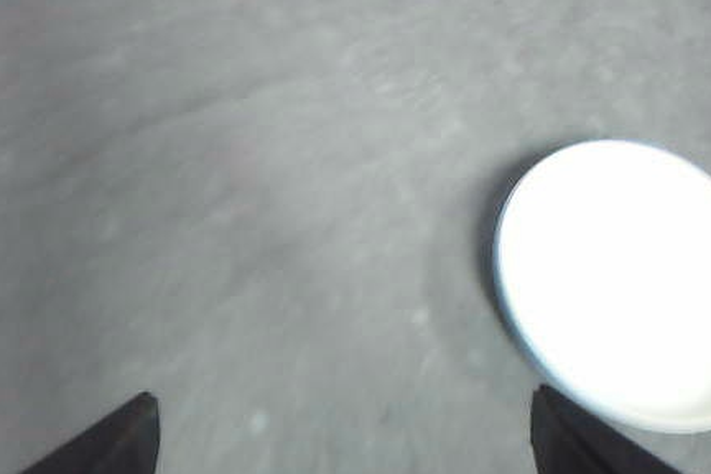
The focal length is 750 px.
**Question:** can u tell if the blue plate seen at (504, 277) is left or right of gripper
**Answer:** Right.

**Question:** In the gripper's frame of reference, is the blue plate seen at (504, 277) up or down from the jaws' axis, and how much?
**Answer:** 5.0 in down.

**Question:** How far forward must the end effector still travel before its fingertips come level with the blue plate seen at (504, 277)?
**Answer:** Roughly 13.5 in.

